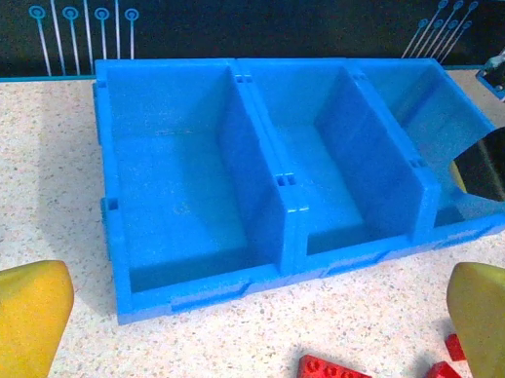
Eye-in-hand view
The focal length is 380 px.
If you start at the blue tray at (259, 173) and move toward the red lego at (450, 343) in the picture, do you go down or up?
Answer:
down
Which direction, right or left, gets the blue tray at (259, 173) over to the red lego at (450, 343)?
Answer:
right
